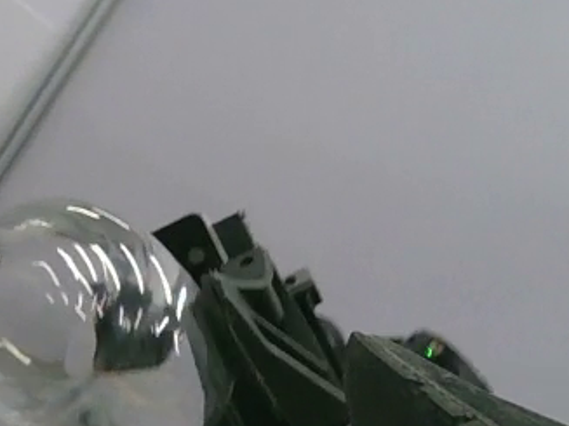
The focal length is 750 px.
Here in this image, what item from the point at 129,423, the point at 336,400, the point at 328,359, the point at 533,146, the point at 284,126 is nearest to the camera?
the point at 129,423

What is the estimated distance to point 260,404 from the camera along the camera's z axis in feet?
0.831

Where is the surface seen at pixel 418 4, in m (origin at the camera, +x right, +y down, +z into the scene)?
(0.154, -0.249, 0.959)

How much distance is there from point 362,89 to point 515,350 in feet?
1.139

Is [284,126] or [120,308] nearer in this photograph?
[120,308]

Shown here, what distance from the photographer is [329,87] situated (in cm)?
96.2

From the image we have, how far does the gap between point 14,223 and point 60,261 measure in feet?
0.052

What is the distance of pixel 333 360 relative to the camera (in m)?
0.308

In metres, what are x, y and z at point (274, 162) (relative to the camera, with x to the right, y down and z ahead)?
(-0.017, -0.062, 0.960)

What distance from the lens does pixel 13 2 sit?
91.1 centimetres

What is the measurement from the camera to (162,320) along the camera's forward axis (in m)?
0.201

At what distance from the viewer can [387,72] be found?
0.950 metres

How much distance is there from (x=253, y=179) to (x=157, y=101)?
178 mm

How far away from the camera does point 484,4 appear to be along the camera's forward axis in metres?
0.942

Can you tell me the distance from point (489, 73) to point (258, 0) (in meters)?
0.302

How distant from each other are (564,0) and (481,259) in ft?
1.006

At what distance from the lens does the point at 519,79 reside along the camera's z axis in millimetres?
917

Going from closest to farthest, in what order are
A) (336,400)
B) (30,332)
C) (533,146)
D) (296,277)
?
(30,332) → (336,400) → (296,277) → (533,146)

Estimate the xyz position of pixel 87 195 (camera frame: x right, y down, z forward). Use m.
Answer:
(-0.271, -0.025, 1.010)

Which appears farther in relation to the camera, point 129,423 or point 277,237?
point 277,237

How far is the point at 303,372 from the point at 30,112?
88.4cm

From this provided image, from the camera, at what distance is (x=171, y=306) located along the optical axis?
206 mm

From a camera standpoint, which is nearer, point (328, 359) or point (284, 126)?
point (328, 359)
